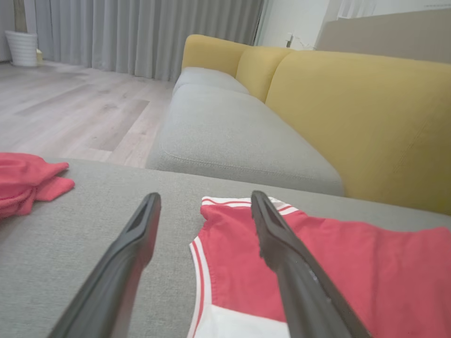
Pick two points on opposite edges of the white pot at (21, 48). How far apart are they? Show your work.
Real span ≈ 28.0 cm
Edges: (10, 48), (36, 48)
Apparent span = 36 - 10 = 26 px
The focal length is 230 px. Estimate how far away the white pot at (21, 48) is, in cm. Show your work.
Depth = focal length * real span / apparent span = 230 * 28.0 / 26 = 247.7 cm
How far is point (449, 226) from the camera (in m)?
0.449
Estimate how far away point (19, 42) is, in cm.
250.9
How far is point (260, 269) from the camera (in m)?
0.230
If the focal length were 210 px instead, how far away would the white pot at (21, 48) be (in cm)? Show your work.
Depth = focal length * real span / apparent span = 210 * 28.0 / 26 = 226.2 cm
